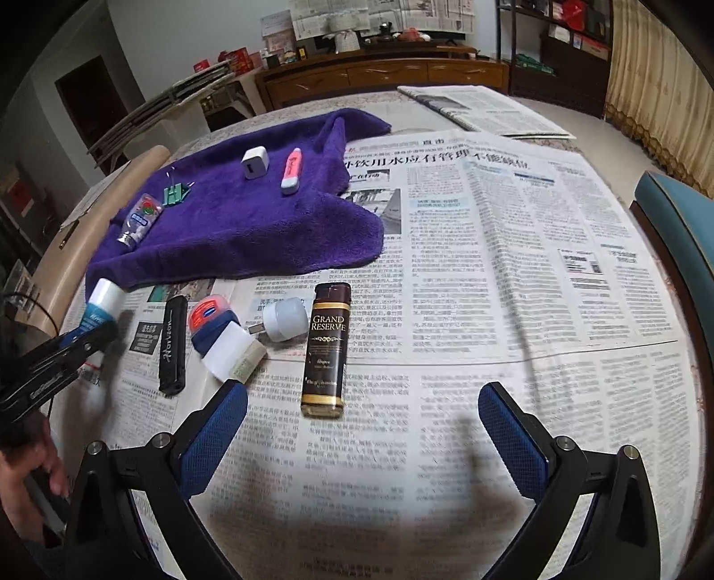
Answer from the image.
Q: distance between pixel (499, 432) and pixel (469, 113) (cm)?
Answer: 40.2 cm.
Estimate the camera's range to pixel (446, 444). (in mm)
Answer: 119 mm.
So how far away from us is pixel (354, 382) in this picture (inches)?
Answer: 5.7 in.
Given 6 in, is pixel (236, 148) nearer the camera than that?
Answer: No.
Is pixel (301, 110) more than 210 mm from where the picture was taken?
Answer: Yes.
